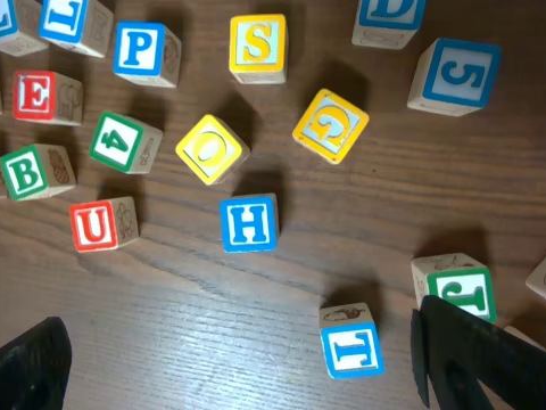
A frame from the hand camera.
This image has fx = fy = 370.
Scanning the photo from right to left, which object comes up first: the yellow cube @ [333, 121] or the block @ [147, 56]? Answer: The yellow cube.
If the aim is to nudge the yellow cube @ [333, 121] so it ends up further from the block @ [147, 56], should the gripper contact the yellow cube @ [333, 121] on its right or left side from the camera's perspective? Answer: Left.
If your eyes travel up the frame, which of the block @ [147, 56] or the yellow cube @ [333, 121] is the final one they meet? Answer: The block.
